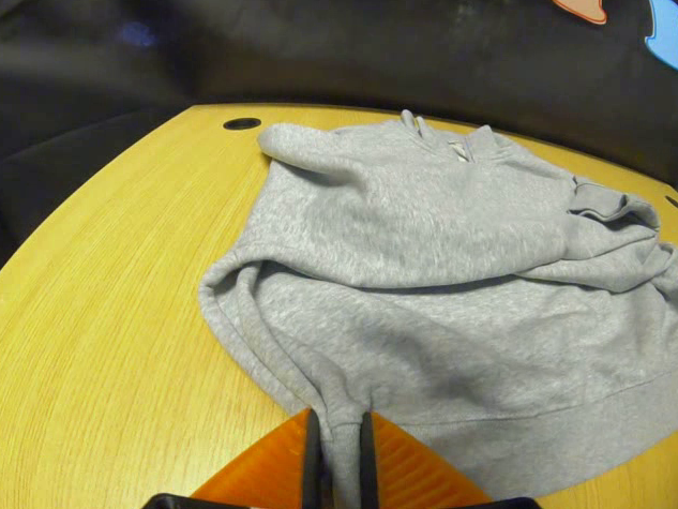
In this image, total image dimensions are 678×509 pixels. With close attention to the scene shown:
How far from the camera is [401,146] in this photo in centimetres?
36.1

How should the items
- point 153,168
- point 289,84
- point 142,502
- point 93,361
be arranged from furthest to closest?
point 289,84, point 153,168, point 93,361, point 142,502

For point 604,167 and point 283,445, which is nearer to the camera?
point 283,445

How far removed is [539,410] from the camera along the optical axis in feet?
0.455

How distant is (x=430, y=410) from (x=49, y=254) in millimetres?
328

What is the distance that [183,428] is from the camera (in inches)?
5.52

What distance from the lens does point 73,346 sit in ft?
0.547

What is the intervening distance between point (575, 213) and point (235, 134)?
426mm

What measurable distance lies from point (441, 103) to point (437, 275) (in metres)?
0.449

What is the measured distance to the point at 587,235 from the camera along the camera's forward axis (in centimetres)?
23.9

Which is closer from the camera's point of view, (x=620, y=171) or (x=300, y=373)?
(x=300, y=373)

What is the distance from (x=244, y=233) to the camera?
23.3 cm

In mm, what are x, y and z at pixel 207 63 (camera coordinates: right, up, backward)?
(-214, 358, -451)

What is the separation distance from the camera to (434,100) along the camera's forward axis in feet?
1.658

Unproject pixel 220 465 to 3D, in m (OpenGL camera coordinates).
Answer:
(-0.058, -0.112, -0.127)

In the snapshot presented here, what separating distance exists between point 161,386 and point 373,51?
1.797ft

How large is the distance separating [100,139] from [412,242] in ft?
1.951

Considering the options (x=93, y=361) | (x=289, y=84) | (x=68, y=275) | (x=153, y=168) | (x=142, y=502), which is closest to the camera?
(x=142, y=502)

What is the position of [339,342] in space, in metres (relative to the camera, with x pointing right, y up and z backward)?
(0.000, -0.052, -0.174)

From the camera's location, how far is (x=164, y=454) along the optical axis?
127 mm

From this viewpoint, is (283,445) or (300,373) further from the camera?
(300,373)

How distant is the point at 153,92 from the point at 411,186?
51.6 cm

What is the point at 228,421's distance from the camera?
147 millimetres
